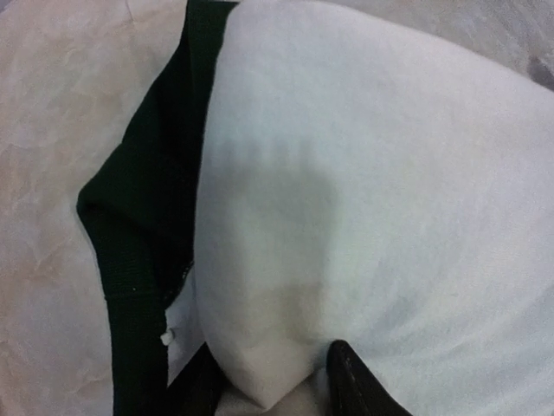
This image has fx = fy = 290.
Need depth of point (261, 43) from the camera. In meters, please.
0.113
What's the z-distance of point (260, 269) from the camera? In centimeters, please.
10.3
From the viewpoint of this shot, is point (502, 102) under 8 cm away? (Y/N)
N
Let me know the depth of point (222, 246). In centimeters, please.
10.4
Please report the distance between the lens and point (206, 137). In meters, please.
0.108
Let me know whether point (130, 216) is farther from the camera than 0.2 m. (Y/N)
N
